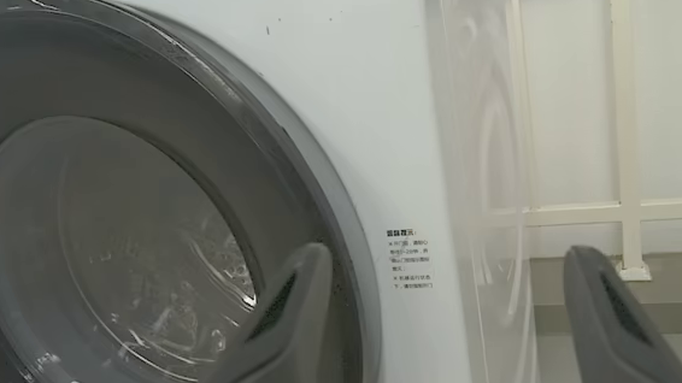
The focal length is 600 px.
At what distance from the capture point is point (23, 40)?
17.53 inches

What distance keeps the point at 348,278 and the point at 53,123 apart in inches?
11.56

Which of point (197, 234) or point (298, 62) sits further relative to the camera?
point (197, 234)

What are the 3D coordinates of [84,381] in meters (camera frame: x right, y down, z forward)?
(-0.247, 0.185, 0.606)

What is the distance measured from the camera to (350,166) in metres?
0.416

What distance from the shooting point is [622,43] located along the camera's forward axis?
1120 mm

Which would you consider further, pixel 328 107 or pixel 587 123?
pixel 587 123

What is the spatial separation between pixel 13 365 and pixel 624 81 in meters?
1.099

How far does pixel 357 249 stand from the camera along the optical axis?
408 millimetres

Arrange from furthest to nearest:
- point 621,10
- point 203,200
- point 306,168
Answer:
point 621,10, point 203,200, point 306,168

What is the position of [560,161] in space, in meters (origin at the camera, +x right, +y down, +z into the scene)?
(0.522, -0.071, 1.375)

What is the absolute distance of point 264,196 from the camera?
0.403 m

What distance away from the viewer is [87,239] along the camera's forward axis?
0.582 metres

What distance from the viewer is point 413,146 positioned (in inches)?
15.54

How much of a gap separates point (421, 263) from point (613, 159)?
3.537 feet

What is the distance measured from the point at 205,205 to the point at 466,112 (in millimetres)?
223

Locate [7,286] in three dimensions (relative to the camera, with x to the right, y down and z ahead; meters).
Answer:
(-0.312, 0.090, 0.601)

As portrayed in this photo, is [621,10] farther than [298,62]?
Yes

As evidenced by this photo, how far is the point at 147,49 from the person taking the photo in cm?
40.1

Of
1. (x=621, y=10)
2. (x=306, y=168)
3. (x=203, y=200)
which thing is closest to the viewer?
(x=306, y=168)

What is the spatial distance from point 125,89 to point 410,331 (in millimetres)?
260

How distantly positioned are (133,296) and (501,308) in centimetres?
34.7

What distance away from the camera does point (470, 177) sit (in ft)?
1.504
